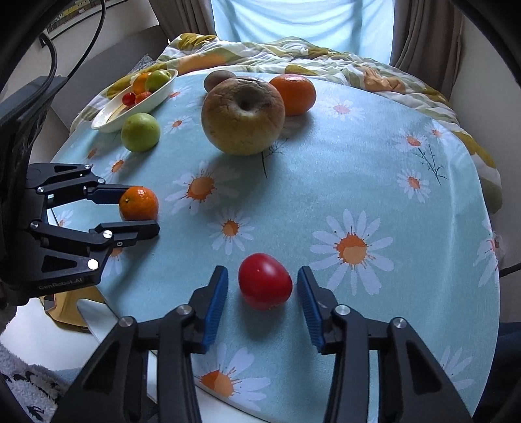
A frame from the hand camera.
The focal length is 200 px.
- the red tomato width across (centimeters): 2.8
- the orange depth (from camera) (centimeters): 17.3
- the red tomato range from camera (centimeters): 10.2
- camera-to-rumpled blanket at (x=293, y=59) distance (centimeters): 76.1
